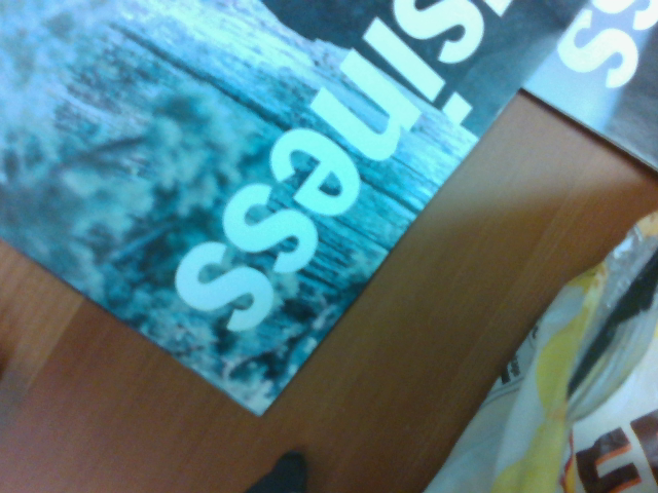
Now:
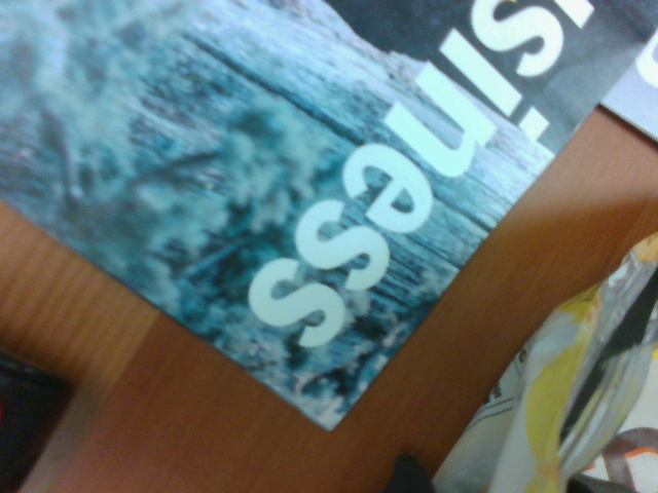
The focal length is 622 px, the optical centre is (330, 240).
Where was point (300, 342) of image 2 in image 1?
[228, 326]
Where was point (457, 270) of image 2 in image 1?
[386, 252]
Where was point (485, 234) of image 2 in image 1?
[413, 216]
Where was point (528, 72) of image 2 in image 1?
[450, 59]
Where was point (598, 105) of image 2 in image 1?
[521, 89]
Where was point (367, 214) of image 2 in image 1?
[295, 197]
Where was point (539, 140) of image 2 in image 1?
[462, 124]
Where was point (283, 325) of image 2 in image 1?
[211, 309]
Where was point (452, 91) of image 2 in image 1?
[376, 77]
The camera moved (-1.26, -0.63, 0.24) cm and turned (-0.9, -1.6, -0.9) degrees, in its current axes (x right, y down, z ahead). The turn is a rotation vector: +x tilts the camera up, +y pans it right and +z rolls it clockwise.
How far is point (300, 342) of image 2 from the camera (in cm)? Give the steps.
Same point in image 1: (228, 326)
Lens distortion: small
Corrected for the turn = (228, 326) rotated by (0.9, 1.6, 0.9) degrees = (245, 314)
Shift in x = 245 − 300 = -55 px
Pixels from centre = 245 − 330 = -85 px
Depth = (focal length × move right − pixels from centre × move ahead) / shift = (622 × (-1.26) − (-85) × 0.24) / (-55) = (-783.72 − (-20.4)) / (-55) = -763.32 / (-55) = 13.9 cm
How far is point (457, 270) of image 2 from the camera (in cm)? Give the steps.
Same point in image 1: (386, 252)
Lens distortion: small
Corrected for the turn = (386, 252) rotated by (0.9, 1.6, 0.9) degrees = (403, 243)
Shift in x = 403 − 457 = -54 px
Pixels from centre = 403 − 330 = 73 px
Depth = (focal length × move right − pixels from centre × move ahead) / shift = (622 × (-1.26) − 73 × 0.24) / (-54) = (-783.72 − 17.52) / (-54) = -801.24 / (-54) = 14.8 cm
